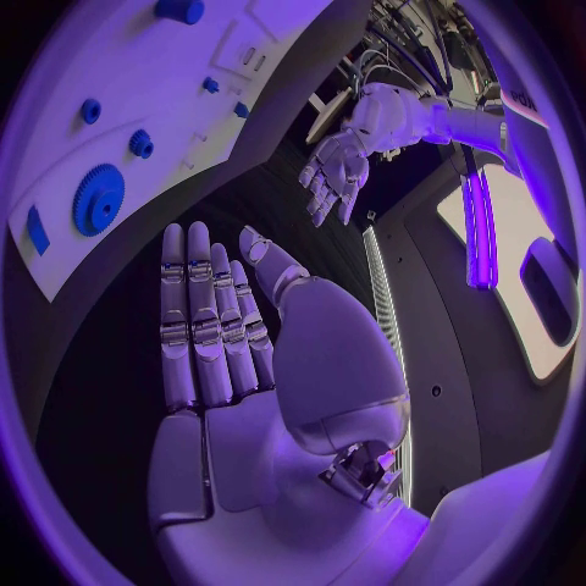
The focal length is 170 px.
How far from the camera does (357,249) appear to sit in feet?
7.42

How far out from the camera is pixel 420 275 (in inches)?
64.22

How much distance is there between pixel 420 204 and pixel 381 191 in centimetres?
77.7

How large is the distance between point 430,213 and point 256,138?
285.8cm

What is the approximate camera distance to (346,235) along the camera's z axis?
6.997 ft

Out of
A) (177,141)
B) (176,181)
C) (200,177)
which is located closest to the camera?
(177,141)

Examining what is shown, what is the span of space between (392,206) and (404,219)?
0.58 metres

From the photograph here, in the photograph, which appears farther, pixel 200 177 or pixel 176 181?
pixel 200 177

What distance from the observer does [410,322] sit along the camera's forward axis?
4.801 ft

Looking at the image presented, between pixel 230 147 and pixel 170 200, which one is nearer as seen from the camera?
pixel 170 200

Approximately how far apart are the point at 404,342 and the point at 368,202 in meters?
2.27

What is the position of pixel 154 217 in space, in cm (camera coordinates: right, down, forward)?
(-22.2, -10.0, 21.1)

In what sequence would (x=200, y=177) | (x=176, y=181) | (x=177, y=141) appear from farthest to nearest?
(x=200, y=177) → (x=176, y=181) → (x=177, y=141)

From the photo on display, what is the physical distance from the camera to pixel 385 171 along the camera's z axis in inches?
95.49

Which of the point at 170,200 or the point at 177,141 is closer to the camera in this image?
the point at 177,141

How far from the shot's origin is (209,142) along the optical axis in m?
0.22

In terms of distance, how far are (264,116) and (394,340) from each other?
5.915ft

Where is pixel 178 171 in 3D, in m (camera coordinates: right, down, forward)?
(-0.169, -0.151, 0.196)

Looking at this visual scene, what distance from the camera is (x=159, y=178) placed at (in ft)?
0.54

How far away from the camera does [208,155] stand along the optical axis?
24.5 cm

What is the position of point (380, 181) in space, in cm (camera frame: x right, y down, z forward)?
(173.9, -168.1, 253.8)

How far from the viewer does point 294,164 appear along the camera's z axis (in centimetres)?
182.9

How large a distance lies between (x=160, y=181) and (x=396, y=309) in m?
2.11
